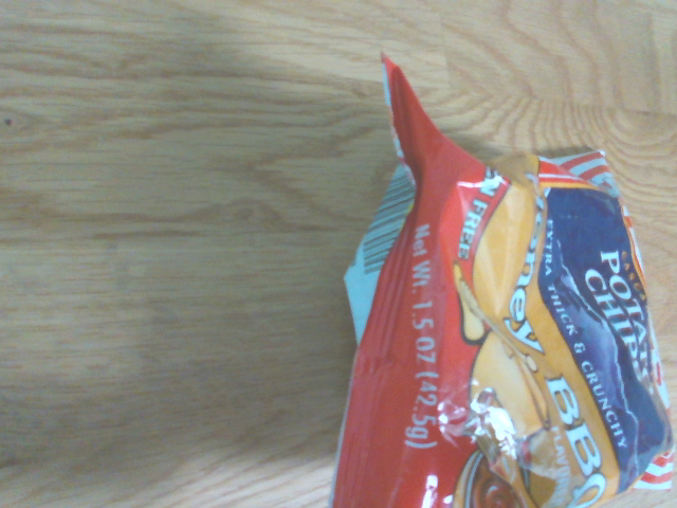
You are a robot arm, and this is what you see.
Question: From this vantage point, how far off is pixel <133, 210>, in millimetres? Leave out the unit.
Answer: 178

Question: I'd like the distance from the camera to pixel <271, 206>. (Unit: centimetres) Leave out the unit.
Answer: 20.1

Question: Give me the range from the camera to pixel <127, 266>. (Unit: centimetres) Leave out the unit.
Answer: 17.5

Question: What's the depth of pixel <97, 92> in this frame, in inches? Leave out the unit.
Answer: 7.0

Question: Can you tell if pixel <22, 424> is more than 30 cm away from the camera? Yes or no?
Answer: no

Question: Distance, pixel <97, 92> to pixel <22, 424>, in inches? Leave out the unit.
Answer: 3.5

